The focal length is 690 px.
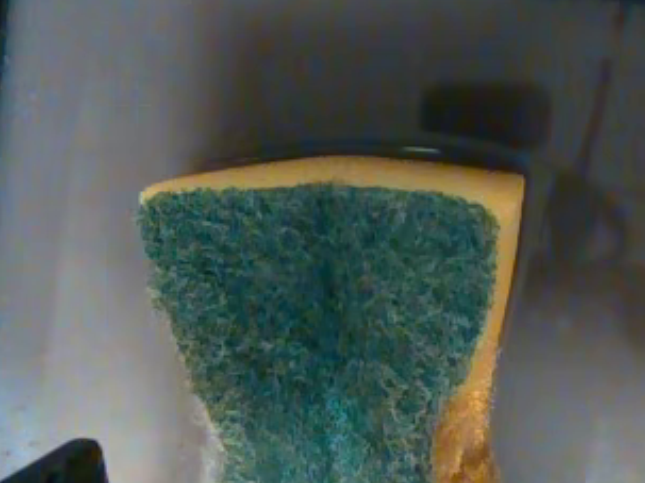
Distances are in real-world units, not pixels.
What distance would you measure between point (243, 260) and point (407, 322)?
0.02m

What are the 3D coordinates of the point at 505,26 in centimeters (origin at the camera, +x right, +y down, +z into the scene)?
(3.0, -3.5, 11.1)

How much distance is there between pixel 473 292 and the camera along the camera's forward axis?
8.9 centimetres

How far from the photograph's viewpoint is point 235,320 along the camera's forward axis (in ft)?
0.32

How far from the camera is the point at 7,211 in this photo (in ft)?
0.43

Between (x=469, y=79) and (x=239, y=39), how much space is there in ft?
0.13

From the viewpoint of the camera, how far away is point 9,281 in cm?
13.4

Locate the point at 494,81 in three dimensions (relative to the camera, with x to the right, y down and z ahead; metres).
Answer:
(0.029, -0.027, 0.113)

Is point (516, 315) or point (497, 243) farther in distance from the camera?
point (516, 315)

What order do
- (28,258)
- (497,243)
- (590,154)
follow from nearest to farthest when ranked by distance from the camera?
(497,243) < (590,154) < (28,258)

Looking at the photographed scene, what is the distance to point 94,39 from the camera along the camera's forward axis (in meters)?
0.12

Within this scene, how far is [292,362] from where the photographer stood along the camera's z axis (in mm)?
96

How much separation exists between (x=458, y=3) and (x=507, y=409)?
0.07m

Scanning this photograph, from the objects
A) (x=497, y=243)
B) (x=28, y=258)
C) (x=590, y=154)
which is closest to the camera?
(x=497, y=243)

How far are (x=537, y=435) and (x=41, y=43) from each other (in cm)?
11.2

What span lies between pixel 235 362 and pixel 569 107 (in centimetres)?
6.7

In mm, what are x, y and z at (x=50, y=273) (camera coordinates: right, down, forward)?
(-50, 6, 132)

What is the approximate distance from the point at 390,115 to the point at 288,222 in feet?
0.11

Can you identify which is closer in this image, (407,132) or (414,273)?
(414,273)

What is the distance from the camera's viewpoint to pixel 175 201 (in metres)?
0.10

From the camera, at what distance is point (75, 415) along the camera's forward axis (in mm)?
135

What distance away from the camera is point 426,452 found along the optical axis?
0.305 ft

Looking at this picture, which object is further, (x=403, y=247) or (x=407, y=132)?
(x=407, y=132)
